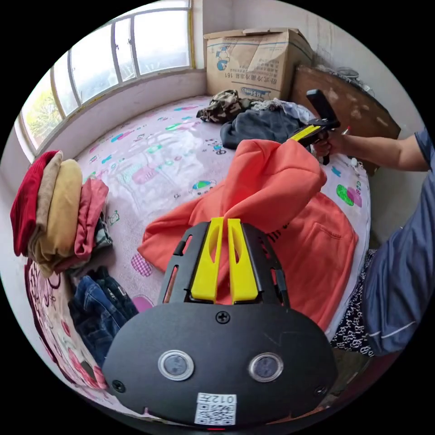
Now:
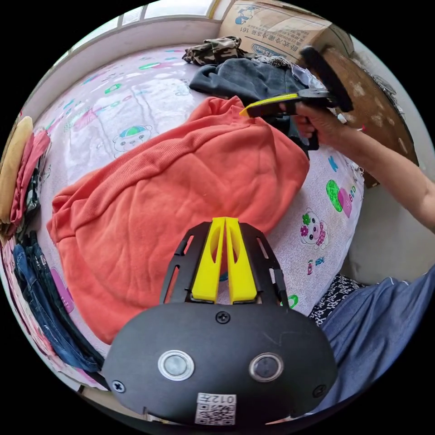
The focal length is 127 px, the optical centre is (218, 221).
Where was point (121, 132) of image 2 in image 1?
[193, 185]
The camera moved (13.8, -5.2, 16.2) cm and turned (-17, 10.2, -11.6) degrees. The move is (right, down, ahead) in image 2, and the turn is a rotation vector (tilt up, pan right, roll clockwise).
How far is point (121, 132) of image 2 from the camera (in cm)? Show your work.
Match in image 1: (193, 185)
Lens distortion: too large to triangulate
Depth by eye ≈ 24.9 cm
